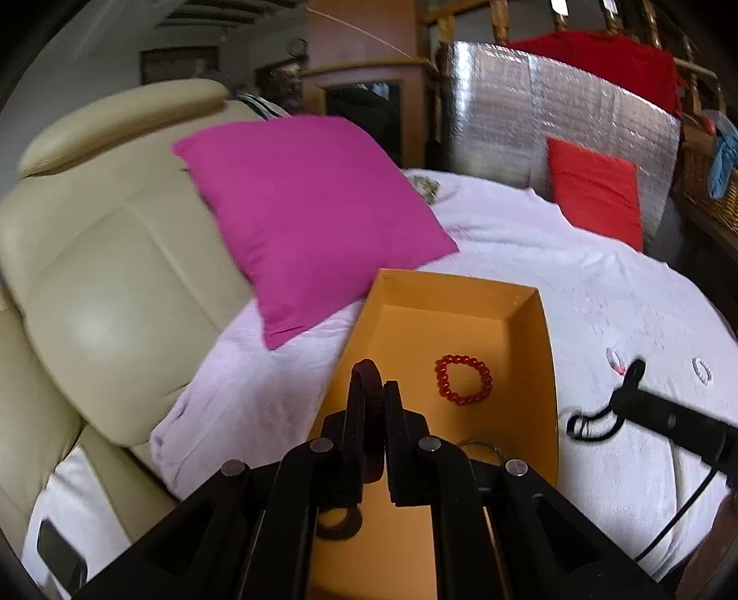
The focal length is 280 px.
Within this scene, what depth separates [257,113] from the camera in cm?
59.3

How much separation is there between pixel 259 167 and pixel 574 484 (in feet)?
1.70

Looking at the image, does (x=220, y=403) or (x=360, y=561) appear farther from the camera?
(x=220, y=403)

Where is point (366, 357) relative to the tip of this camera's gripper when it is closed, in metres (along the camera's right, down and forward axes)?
(-0.003, 0.010, 0.189)

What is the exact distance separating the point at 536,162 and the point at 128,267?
1.19 metres

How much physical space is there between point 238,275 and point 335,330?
16.3cm

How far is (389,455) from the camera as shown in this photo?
0.248 feet

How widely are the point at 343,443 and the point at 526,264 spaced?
52.2 cm

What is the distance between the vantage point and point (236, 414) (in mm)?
280

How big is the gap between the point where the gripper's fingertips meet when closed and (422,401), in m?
0.16

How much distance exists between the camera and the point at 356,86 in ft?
2.24

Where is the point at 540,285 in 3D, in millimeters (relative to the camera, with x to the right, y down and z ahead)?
(293, -55, 418)

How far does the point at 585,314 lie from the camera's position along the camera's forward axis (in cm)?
35.5

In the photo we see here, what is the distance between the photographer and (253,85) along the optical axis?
3344 millimetres

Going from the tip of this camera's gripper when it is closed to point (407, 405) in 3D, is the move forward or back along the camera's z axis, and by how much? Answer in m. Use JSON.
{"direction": "forward", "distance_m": 0.139}

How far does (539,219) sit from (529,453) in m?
0.57

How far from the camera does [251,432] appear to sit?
0.875 feet

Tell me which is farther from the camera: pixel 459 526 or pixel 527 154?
pixel 527 154

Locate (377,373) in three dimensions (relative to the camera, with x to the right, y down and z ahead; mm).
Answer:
(4, 25, 122)

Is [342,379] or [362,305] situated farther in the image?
[362,305]

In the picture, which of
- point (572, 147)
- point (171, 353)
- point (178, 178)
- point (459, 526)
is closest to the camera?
point (459, 526)

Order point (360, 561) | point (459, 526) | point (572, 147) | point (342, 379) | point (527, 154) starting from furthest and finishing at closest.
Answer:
point (527, 154), point (572, 147), point (342, 379), point (360, 561), point (459, 526)

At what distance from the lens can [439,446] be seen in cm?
7.5

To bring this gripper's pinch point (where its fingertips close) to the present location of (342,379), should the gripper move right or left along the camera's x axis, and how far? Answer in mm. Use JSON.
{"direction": "left", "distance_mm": 24}

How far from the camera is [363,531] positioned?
18.4cm

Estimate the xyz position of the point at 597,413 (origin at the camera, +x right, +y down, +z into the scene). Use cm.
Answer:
(26.1, 11.0, 23.1)

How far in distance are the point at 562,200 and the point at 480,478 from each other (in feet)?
3.15
